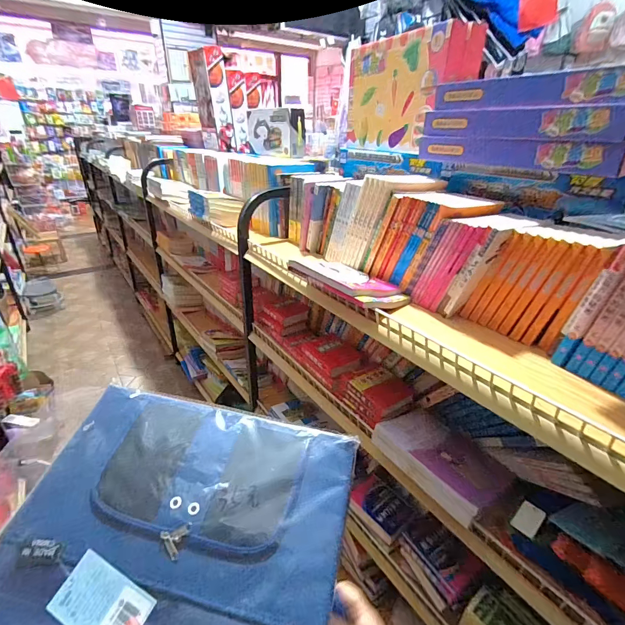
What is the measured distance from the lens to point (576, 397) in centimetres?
51.6

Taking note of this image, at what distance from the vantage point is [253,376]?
1.31 m

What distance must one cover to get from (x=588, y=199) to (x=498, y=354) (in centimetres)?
34.0

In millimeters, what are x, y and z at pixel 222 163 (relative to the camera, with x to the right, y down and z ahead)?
(-350, -577, 1375)

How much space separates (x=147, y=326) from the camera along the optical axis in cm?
259.4

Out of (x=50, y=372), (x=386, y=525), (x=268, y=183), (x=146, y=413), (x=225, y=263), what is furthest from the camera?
(x=50, y=372)

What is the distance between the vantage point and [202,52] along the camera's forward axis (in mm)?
1523

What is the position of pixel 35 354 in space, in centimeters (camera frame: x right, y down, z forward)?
(-179.9, 27.5, 230.4)

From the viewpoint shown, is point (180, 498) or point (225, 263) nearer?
point (180, 498)

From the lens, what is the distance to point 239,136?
1747mm

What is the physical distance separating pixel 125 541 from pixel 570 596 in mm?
613

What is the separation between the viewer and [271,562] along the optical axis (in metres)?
0.33

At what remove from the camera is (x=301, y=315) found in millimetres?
1189

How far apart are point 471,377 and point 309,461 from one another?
313 millimetres

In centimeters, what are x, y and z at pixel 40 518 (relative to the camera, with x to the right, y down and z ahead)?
(-26.8, 20.3, 34.8)

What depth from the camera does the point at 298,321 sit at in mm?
1180

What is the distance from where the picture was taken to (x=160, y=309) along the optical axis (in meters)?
2.69

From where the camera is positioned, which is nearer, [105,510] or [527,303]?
[105,510]

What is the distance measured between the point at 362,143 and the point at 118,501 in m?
1.08

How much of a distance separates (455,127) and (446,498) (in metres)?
0.74

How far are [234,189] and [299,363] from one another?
732 mm

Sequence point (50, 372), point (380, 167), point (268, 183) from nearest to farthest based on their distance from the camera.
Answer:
1. point (380, 167)
2. point (268, 183)
3. point (50, 372)
